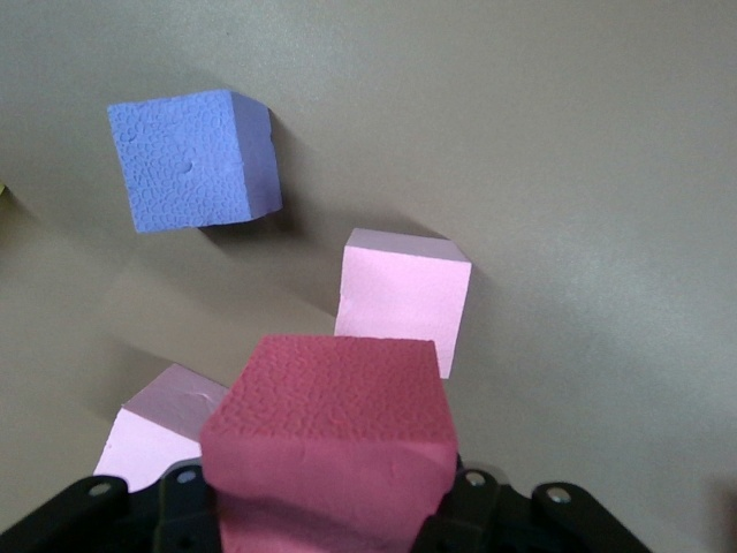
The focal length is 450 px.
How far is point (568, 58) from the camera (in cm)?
24.1
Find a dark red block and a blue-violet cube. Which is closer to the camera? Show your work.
Dark red block: at (334, 444), depth ≈ 9.9 cm
Blue-violet cube: at (194, 159), depth ≈ 20.4 cm
Comparison: 9.9 < 20.4
Closer: dark red block
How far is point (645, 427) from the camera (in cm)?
29.0
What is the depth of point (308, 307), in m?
0.28
